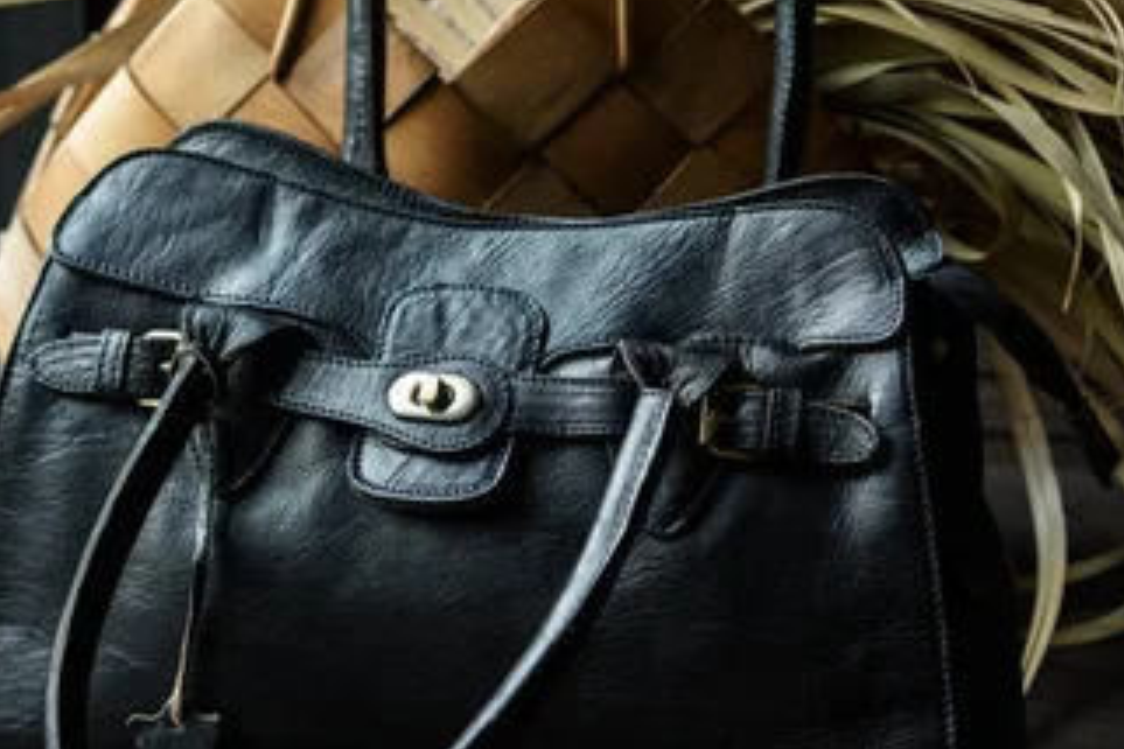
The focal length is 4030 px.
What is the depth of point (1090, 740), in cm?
157.1
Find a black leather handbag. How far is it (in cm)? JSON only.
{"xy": [502, 498], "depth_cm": 138.3}
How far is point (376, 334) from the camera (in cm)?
141.9
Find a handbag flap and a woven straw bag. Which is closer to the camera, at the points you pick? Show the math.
Handbag flap: pixel (558, 264), depth ≈ 141.2 cm
Woven straw bag: pixel (470, 127), depth ≈ 155.6 cm
Compare the depths: 141.2 < 155.6
Closer to the camera: handbag flap
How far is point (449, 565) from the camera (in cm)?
138.4
